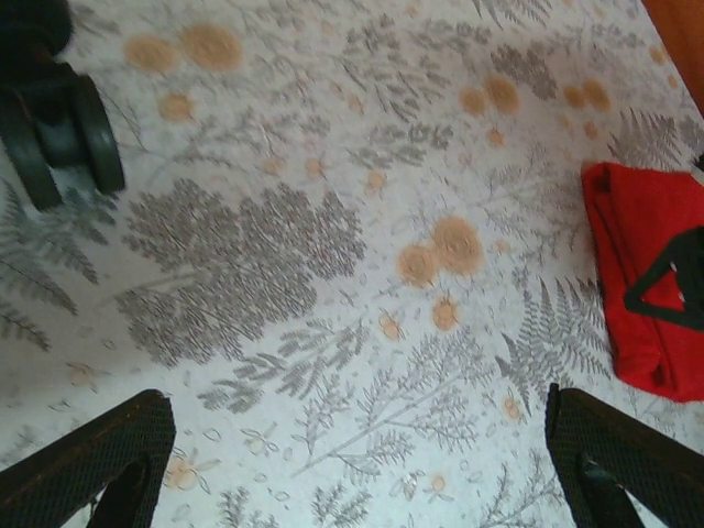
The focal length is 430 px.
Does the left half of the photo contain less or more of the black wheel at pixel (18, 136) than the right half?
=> more
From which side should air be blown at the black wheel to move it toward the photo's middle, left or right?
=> left
